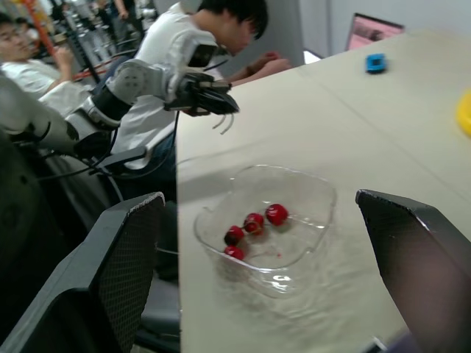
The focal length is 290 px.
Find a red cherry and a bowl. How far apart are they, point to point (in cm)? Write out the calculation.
Red cherry: pixel (277, 213), depth ≈ 40.4 cm
Bowl: pixel (278, 264), depth ≈ 36.1 cm
Gap in the image plane ≈ 5.8 cm
Depth gap = 40.4 − 36.1 = 4.3 cm
Distance = √(gap in the image plane² + depth gap²) = √(5.8² + 4.3²) = 7.2 cm
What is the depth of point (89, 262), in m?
0.061
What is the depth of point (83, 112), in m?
0.452
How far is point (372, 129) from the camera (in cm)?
53.1
